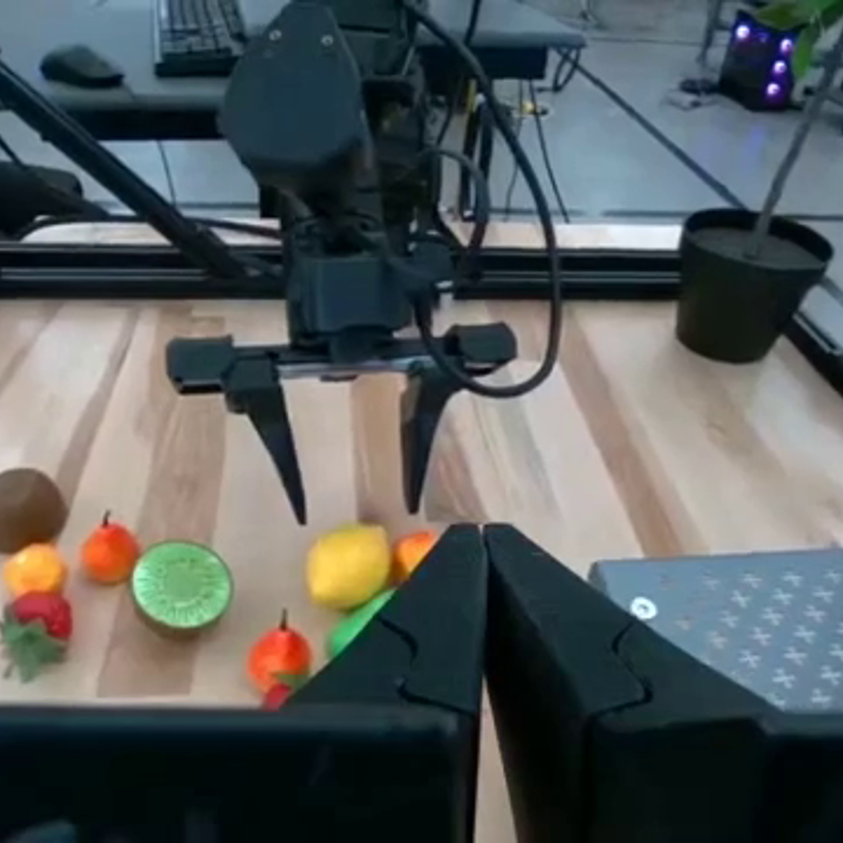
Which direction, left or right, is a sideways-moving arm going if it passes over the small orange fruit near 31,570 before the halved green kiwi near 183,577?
Right
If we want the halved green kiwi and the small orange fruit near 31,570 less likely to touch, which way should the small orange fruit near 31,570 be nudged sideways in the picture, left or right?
Left
